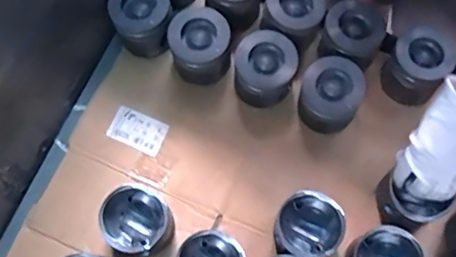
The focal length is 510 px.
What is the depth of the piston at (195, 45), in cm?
73.4
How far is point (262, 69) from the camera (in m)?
0.683
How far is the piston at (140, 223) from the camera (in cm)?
66.6
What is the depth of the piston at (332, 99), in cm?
71.5
